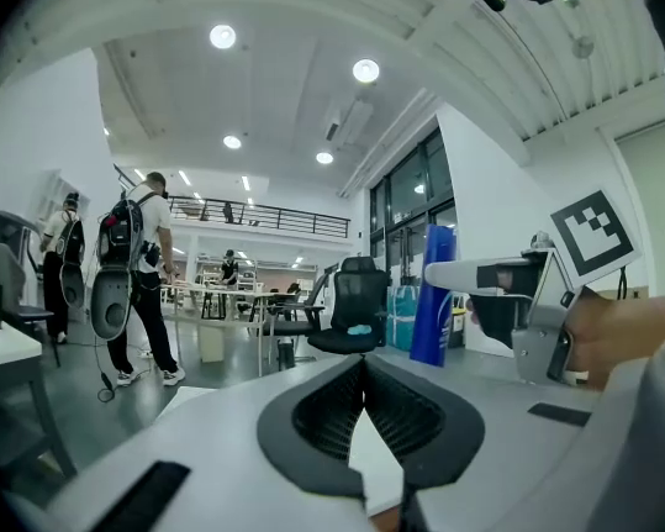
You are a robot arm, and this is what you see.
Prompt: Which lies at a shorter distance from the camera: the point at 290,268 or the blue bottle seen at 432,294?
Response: The blue bottle seen at 432,294

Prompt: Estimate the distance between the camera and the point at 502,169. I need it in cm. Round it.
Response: Around 173 cm

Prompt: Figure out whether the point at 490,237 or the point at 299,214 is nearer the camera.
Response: The point at 490,237

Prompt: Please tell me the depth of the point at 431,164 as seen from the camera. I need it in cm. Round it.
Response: Around 352 cm

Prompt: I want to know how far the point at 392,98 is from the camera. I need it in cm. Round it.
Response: Around 330 cm

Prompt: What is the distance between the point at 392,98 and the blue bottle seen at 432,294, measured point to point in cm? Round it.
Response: Around 519 cm

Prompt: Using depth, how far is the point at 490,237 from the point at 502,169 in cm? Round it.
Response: Around 98 cm

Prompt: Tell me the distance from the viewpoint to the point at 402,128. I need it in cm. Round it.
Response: Around 366 cm

